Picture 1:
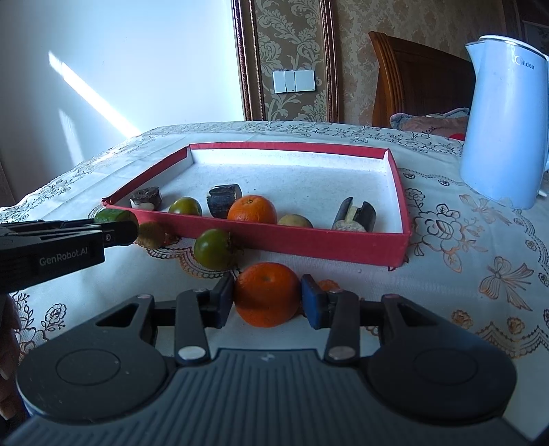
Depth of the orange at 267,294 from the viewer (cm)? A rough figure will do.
about 13 cm
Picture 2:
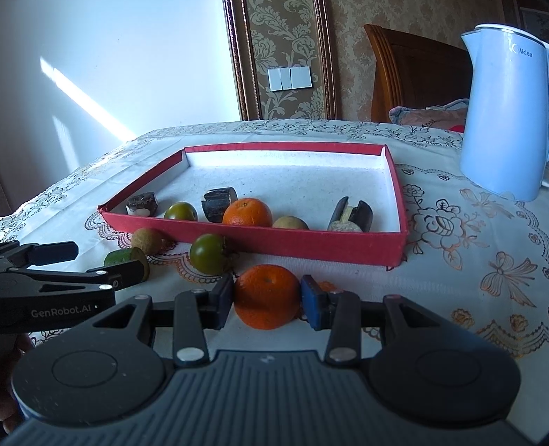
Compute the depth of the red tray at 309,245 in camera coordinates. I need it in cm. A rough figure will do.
about 19 cm
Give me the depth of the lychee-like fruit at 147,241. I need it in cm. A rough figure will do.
about 22 cm
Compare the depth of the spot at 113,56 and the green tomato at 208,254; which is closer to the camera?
the green tomato at 208,254
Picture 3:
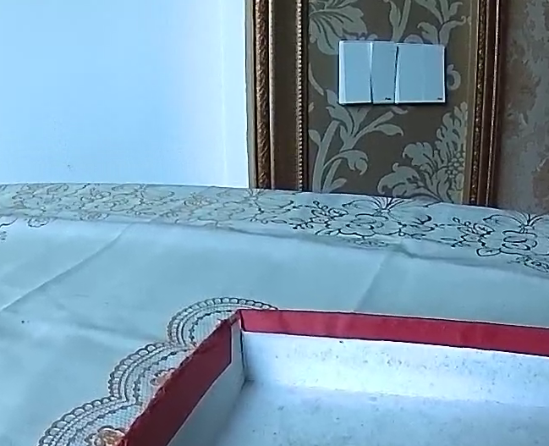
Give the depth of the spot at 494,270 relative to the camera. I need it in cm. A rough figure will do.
about 40 cm
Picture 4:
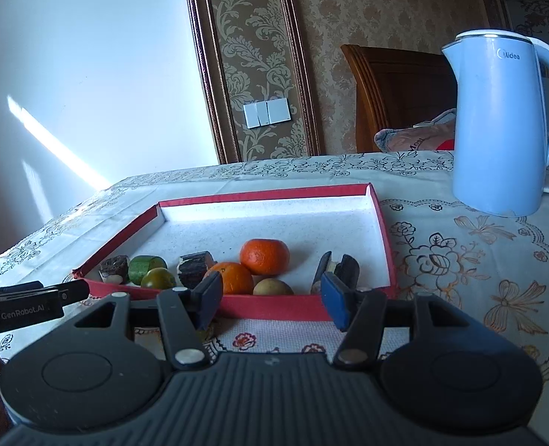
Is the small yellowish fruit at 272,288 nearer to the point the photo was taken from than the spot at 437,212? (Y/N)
Y
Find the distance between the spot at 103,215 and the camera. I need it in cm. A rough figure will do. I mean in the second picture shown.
about 26 cm
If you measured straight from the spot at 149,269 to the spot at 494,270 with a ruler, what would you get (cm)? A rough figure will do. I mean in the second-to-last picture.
about 23 cm
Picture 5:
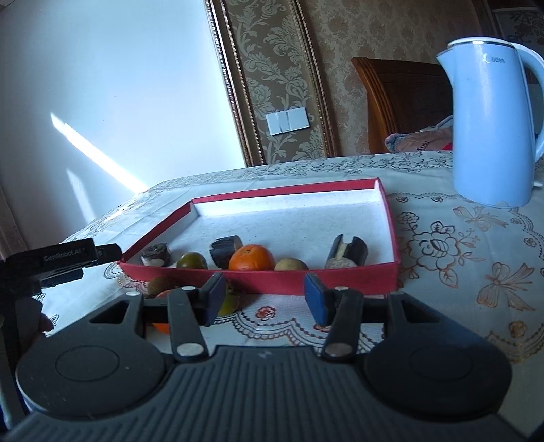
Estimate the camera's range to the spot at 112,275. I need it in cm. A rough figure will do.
about 32 cm
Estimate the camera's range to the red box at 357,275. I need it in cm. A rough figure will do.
about 18 cm
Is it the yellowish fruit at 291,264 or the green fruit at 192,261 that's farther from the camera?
the green fruit
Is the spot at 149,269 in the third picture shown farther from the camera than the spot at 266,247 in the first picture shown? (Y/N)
Y
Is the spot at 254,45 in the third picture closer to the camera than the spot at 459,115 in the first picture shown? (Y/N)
Y
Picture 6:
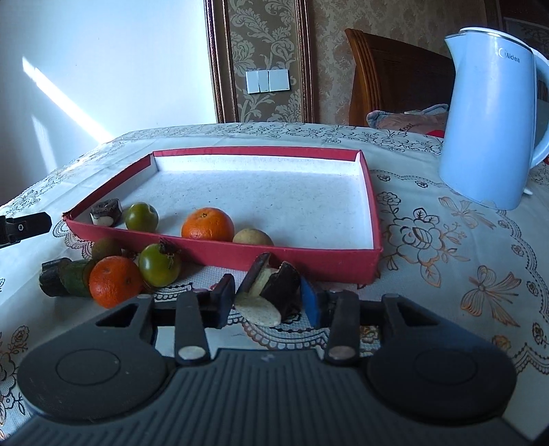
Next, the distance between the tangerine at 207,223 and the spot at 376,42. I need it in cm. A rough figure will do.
about 127 cm
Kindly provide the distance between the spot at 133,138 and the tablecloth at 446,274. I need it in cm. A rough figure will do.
about 78 cm
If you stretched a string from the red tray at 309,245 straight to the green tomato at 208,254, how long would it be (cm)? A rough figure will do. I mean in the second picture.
about 8 cm
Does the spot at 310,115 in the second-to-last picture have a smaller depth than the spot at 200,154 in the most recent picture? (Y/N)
N
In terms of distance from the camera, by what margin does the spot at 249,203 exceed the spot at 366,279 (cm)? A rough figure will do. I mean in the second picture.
about 4 cm
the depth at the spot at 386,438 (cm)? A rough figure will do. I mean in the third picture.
about 23 cm
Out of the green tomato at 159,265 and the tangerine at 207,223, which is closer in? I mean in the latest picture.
the green tomato
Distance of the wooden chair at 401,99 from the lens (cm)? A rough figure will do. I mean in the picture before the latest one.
about 104 cm
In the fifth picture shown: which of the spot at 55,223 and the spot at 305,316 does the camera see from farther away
the spot at 55,223
